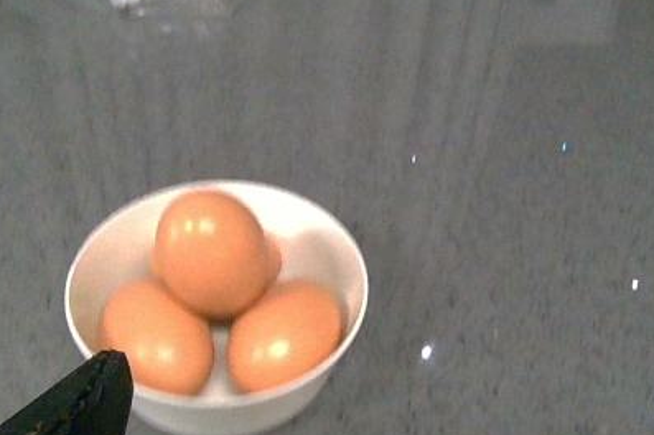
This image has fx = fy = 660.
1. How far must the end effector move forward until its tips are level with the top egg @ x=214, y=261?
12.4 cm in the pointing direction.
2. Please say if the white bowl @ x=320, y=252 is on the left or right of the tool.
I'd say left.
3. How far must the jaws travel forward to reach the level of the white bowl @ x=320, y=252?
I'd say 17.2 cm.
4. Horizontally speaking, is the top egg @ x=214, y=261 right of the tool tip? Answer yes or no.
no
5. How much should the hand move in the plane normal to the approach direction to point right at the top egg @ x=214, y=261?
To line the gripper up with the top egg @ x=214, y=261 in its own frame, it should move 5.0 cm left and 5.9 cm down.
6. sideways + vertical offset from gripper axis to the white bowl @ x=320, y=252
The gripper should go 1.3 cm left and 8.6 cm down.
